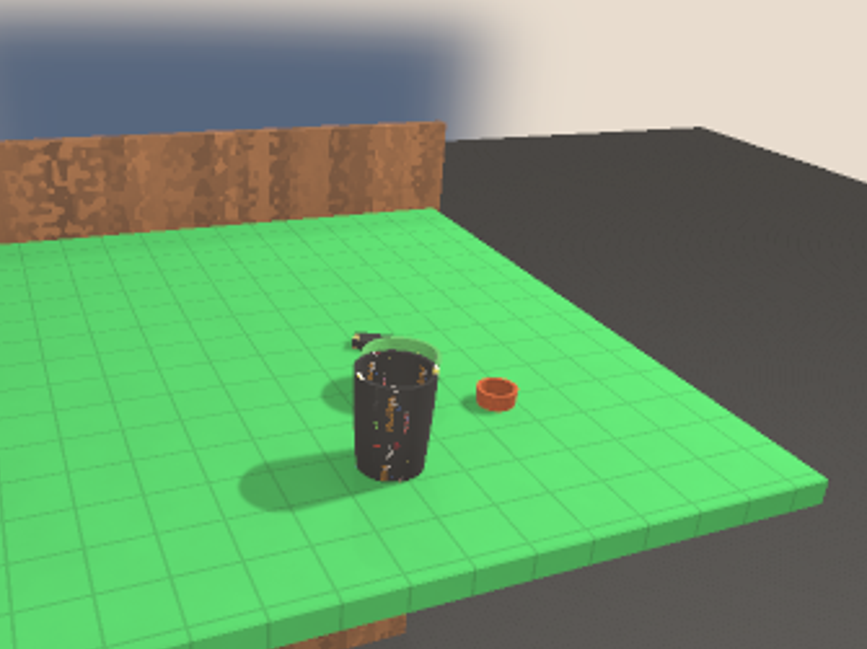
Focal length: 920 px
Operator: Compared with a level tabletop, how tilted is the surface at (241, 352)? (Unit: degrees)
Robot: 0
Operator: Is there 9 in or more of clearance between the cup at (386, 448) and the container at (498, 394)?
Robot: no
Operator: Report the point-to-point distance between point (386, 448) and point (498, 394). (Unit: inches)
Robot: 8
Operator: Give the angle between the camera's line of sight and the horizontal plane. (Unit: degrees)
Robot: 25
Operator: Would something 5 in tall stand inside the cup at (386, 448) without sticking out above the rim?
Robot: no
